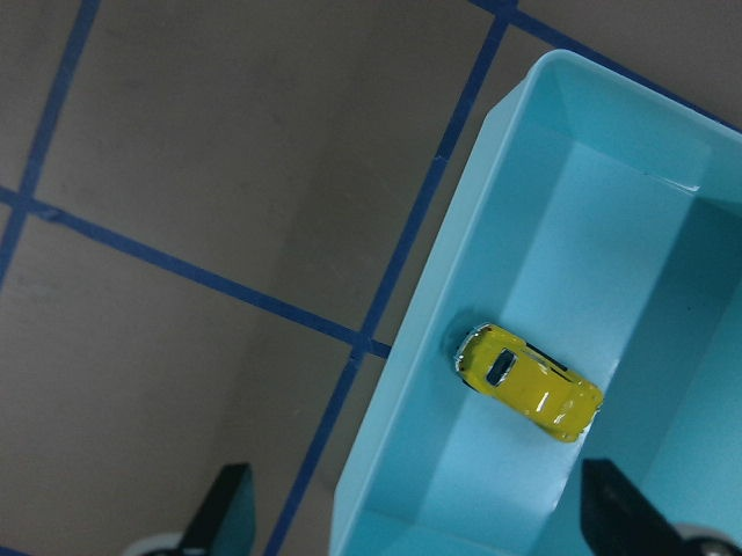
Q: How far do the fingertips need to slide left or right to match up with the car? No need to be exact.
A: right 3 inches
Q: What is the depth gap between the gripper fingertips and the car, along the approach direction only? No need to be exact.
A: 8 inches
